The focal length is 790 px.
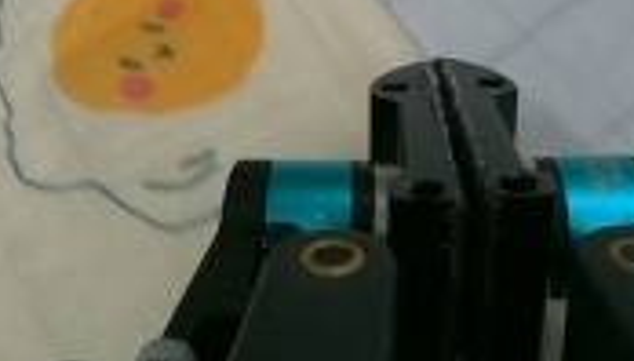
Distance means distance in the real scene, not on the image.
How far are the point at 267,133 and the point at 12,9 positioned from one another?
64 mm

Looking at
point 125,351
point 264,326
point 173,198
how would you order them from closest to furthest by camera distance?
point 264,326
point 125,351
point 173,198

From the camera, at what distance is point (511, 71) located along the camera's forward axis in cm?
11.7

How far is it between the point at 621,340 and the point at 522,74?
61 millimetres

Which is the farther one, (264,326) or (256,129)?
(256,129)

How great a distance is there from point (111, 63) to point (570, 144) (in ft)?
0.27

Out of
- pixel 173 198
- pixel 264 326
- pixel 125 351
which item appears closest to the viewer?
pixel 264 326

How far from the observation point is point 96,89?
142mm

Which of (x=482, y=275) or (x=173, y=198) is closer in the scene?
(x=482, y=275)

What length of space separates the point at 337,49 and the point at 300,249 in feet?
0.20

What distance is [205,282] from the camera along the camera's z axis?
8.1 cm

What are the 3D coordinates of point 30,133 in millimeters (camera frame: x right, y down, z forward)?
(-51, -9, 143)

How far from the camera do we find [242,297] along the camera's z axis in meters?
0.08

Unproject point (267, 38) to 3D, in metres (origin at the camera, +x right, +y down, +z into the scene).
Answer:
(-0.008, -0.024, 0.134)

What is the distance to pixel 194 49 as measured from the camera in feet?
0.45

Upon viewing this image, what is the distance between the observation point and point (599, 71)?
4.46 inches

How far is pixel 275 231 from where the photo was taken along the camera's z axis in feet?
0.28

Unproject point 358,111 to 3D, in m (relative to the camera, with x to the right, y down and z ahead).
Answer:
(0.007, -0.011, 0.123)

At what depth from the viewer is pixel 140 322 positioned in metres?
0.12

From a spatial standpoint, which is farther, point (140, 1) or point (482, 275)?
point (140, 1)

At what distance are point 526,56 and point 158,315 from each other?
6.6 cm

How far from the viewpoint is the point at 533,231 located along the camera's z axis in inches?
2.98
